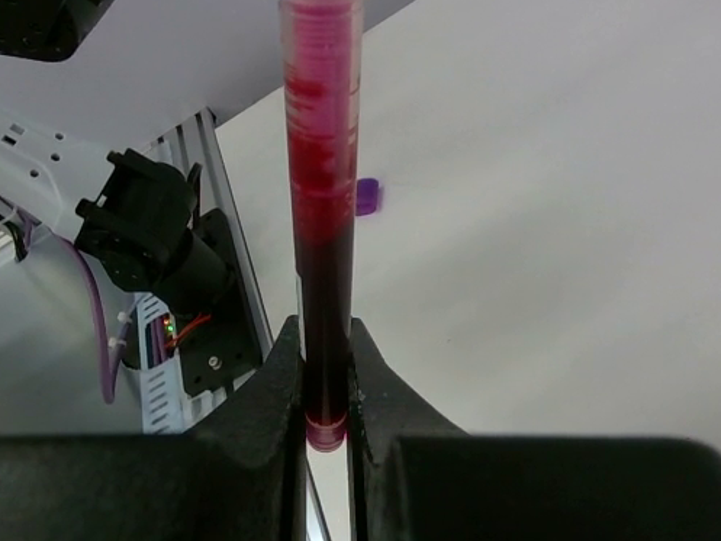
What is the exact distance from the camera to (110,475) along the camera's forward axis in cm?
3.3

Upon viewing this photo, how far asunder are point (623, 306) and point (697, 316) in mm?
39

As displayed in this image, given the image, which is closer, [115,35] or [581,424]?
[581,424]

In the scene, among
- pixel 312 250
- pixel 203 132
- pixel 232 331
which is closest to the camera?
pixel 312 250

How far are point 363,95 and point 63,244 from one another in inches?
16.15

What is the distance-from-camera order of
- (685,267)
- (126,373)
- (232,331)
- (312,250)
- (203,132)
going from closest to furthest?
(312,250) → (685,267) → (232,331) → (126,373) → (203,132)

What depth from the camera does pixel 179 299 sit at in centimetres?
47.0

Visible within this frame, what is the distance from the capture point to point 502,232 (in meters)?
0.426

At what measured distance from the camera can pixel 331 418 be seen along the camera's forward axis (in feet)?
0.390

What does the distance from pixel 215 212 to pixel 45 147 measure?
0.209 m

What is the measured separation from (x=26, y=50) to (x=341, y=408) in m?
0.225

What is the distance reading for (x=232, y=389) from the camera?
449mm

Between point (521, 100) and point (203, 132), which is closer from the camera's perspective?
point (521, 100)

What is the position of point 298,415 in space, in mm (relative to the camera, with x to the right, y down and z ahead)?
(-10, 22, 86)

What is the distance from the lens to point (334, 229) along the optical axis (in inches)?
3.40

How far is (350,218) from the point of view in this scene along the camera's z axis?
87 mm

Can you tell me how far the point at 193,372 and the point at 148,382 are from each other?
0.057 meters

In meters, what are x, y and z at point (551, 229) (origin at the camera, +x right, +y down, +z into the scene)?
(0.136, -0.029, 0.409)

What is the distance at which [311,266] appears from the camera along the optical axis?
0.091 m

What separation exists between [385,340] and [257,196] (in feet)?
0.780

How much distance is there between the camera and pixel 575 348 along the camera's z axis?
35.6cm

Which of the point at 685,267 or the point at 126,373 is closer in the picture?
the point at 685,267

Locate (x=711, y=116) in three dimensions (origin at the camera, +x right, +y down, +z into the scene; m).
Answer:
(0.248, -0.109, 0.406)
